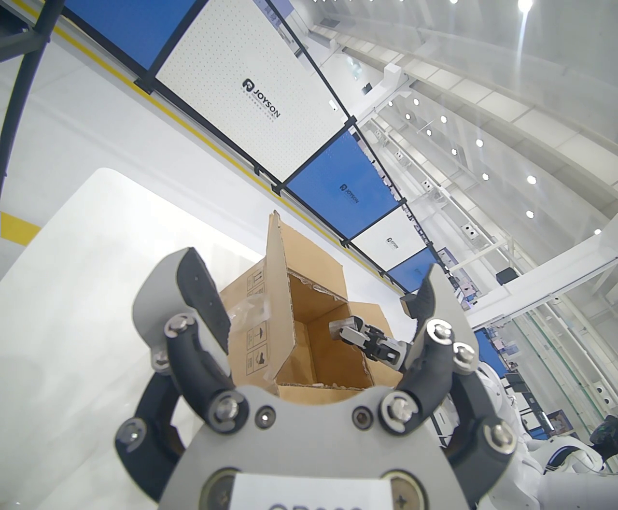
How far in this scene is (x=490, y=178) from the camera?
5.614m

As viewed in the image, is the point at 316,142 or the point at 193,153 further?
the point at 316,142

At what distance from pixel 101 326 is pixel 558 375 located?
8.733m

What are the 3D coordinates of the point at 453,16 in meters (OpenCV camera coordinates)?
(2.706, -4.655, 4.027)

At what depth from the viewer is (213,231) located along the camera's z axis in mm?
621

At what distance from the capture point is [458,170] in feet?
20.441

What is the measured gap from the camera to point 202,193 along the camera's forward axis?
5.472ft

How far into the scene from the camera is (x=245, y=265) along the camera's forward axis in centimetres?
64.7

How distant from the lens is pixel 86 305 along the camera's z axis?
1.037ft

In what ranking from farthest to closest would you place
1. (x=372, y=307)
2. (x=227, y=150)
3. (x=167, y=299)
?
(x=227, y=150)
(x=372, y=307)
(x=167, y=299)

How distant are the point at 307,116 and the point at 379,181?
3.907 feet

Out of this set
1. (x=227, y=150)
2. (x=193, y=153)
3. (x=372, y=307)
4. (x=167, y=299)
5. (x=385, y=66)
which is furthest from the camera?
(x=385, y=66)

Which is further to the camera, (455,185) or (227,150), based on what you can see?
(455,185)

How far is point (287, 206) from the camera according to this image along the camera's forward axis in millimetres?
2712

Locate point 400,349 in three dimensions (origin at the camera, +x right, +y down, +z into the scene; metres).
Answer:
(0.151, 0.166, 0.400)

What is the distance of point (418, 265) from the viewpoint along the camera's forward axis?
13.895 ft

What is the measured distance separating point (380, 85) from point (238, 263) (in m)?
6.362

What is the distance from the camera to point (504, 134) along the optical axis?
15.558ft

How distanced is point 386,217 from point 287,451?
3.482 m

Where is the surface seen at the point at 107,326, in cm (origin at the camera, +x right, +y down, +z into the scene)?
(-30.4, 10.6, 32.4)

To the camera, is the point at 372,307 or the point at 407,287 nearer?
the point at 372,307

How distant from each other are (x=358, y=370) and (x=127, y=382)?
44.6 centimetres

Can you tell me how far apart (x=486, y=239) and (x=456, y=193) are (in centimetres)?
144.2
